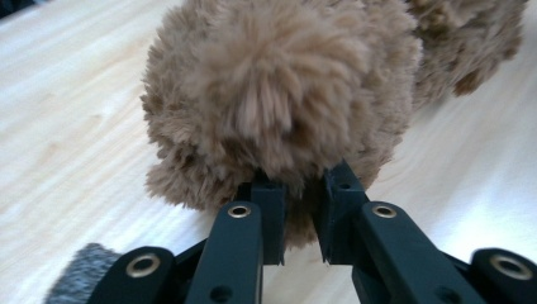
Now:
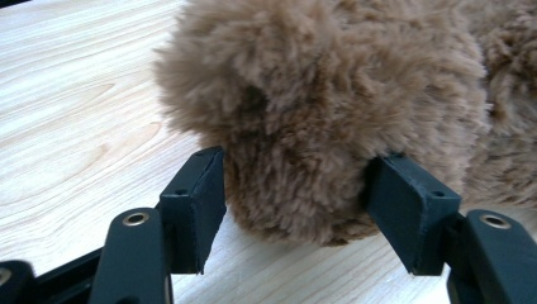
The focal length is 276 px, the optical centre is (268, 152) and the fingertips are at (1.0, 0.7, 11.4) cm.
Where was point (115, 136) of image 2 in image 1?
[63, 134]
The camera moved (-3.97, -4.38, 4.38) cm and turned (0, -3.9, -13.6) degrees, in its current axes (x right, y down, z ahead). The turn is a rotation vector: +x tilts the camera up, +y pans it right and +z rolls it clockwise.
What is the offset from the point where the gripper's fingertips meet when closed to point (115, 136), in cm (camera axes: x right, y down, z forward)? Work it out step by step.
In image 1: (63, 134)
Lens distortion: small
Corrected for the turn = (63, 134) rotated by (0, 3.9, 13.6) degrees = (100, 91)
Parallax in y = 91 - 136 = -45 px
Pixels from centre = 91 - 152 = -61 px
Depth = (focal length * move down - pixels from centre * move ahead) / parallax = (276 * (-4.38) - (-61) * 4.38) / (-45) = (-1208.88 - (-267.18)) / (-45) = -941.7 / (-45) = 20.9 cm
Right of the camera = (x - centre x) * depth / focal length = (115 - 268) * 20.9 / 276 = -11.6 cm
Down from the camera = (y - centre y) * depth / focal length = (136 - 152) * 20.9 / 276 = -1.2 cm
From the fingertips = (right, down, depth) - fingertips = (-11.6, -1.2, 20.9) - (1.0, 0.7, 11.4) = (-12.6, -1.9, 9.5) cm
Between the fingers? no
